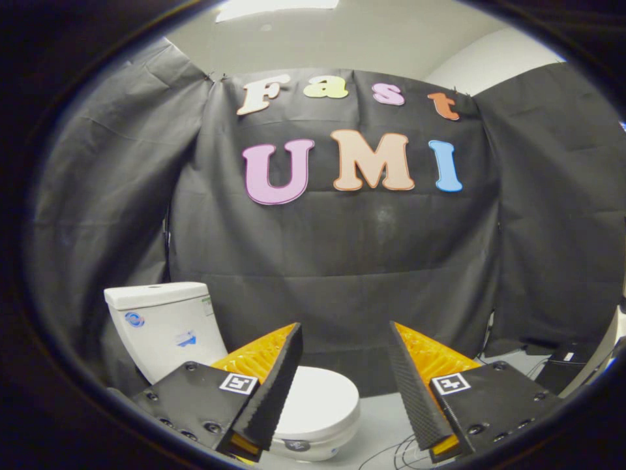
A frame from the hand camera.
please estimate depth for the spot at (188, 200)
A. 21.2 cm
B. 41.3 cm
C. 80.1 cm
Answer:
C.
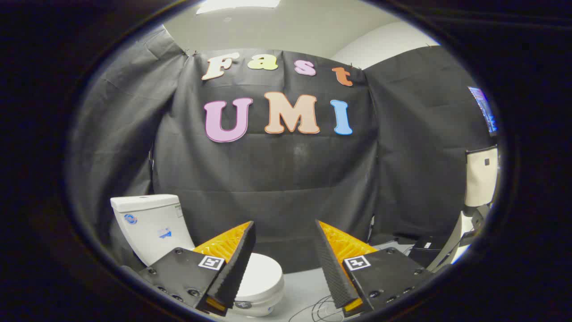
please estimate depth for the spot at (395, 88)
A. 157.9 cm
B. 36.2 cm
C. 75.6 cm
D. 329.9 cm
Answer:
C.
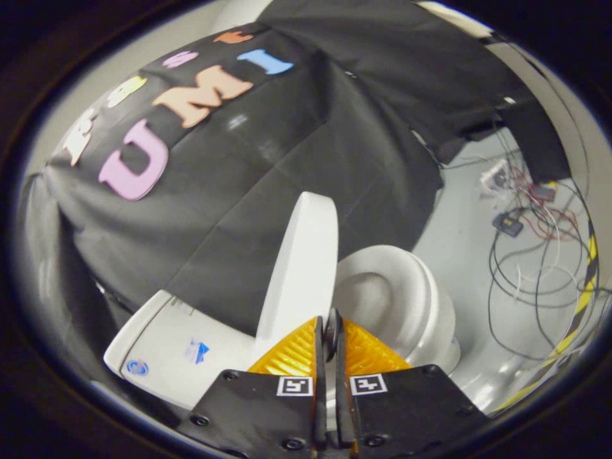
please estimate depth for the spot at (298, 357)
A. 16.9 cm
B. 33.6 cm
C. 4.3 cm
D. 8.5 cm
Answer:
D.
